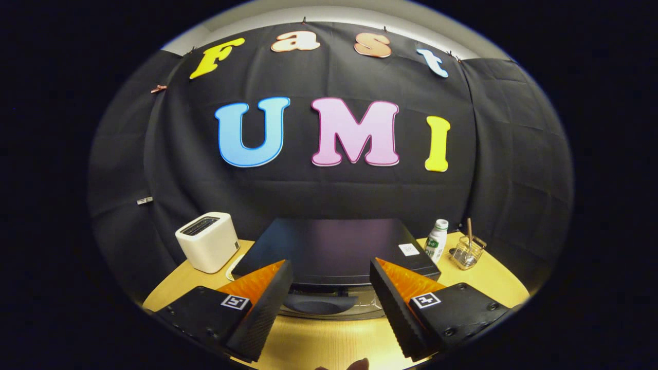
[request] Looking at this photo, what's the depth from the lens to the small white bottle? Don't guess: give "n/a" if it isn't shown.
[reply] 14.8 in
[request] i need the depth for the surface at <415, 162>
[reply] 26.1 in
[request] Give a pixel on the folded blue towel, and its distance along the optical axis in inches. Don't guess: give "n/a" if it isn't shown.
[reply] n/a
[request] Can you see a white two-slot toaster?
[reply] Yes
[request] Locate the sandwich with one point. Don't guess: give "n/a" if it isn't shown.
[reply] n/a
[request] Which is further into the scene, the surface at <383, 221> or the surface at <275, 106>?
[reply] The surface at <275, 106>
